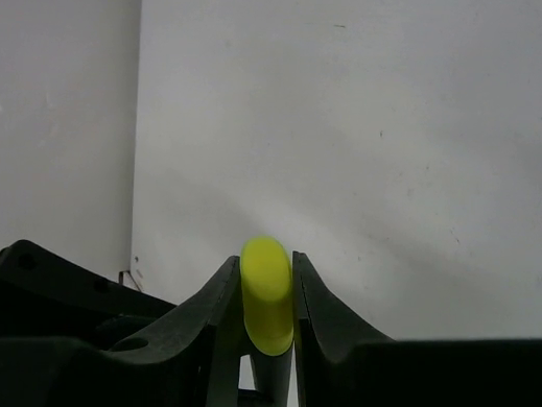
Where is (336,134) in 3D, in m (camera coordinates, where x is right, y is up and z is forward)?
(0.046, 0.048, 0.285)

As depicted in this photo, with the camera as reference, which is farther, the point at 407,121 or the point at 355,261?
the point at 355,261

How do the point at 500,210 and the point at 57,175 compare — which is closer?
the point at 500,210

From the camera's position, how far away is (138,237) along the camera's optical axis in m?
0.658

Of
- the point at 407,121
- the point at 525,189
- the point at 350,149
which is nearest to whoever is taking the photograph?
the point at 525,189

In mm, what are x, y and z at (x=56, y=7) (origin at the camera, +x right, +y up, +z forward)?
(-283, 259, 553)

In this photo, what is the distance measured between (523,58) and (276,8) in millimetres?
202

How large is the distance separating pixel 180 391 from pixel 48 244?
0.693 meters

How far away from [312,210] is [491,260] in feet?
0.450

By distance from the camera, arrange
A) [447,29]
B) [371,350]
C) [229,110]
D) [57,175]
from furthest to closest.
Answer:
[57,175] > [229,110] > [447,29] > [371,350]

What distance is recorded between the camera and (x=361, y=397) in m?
0.031

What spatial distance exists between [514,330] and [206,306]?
0.569ft

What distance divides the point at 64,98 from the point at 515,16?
22.82 inches

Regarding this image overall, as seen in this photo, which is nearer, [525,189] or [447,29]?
[525,189]

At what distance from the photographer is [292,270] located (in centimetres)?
12.4

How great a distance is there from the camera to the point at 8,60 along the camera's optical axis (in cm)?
54.5

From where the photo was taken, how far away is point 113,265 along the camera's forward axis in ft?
2.375

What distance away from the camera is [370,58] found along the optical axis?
25.6cm

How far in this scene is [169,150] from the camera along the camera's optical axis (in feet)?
1.726

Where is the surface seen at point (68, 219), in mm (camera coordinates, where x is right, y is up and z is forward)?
(-319, -26, 657)

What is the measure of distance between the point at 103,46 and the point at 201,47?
0.793 ft

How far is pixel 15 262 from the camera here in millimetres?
179

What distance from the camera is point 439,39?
0.712 feet
